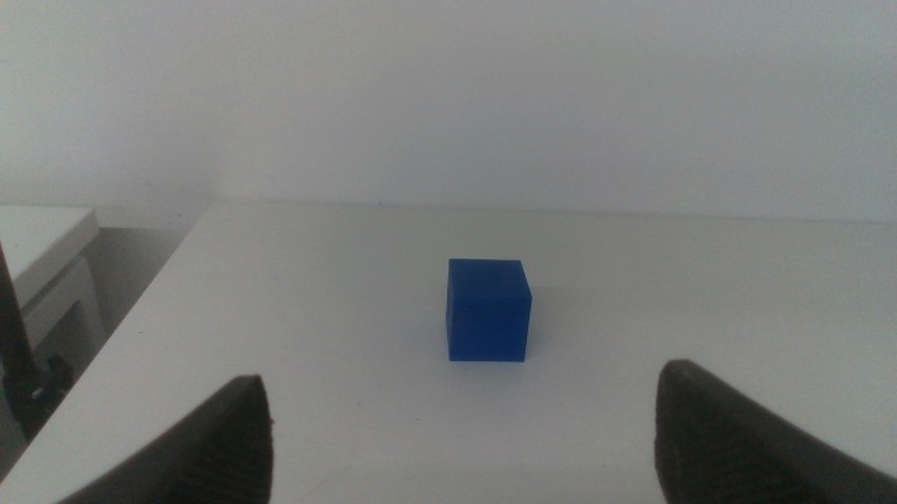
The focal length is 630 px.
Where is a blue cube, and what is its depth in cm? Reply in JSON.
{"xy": [491, 296], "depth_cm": 38.8}
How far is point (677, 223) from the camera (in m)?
0.632
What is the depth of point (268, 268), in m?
0.511
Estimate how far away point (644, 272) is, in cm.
53.8
